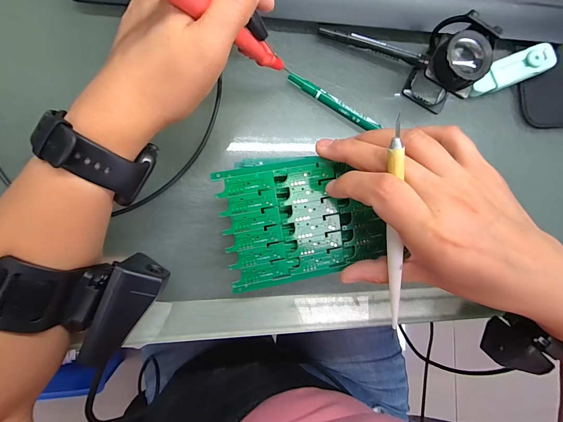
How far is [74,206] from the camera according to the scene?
0.526 feet

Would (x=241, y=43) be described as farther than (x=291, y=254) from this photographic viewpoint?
No

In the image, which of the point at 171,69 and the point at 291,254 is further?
the point at 291,254

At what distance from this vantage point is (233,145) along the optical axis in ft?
0.807

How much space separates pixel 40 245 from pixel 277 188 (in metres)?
0.138

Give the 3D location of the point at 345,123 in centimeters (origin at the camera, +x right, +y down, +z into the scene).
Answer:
(5.5, -7.5, 26.1)

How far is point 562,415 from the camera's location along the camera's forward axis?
0.266 m

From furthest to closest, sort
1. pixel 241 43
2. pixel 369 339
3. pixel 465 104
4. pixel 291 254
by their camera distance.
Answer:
pixel 369 339, pixel 465 104, pixel 291 254, pixel 241 43

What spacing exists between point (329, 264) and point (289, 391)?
219mm

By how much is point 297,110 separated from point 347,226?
0.108m

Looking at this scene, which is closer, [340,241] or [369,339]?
[340,241]

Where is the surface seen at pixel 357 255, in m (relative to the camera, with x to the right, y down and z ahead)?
(0.058, 0.034, 0.232)

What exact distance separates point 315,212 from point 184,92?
0.115 metres

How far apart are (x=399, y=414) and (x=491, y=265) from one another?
397 mm

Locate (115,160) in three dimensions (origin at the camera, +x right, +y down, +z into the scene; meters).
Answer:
(-0.091, -0.028, 0.166)

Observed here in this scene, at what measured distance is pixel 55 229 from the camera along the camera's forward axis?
0.518ft

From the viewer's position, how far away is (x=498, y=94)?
11.22 inches

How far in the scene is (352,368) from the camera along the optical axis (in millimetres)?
429

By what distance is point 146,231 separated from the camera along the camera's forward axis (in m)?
0.231

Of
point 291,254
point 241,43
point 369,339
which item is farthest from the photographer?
point 369,339

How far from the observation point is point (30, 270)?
0.518 ft

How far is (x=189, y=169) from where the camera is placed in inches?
9.36

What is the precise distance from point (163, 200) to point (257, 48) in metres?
0.129
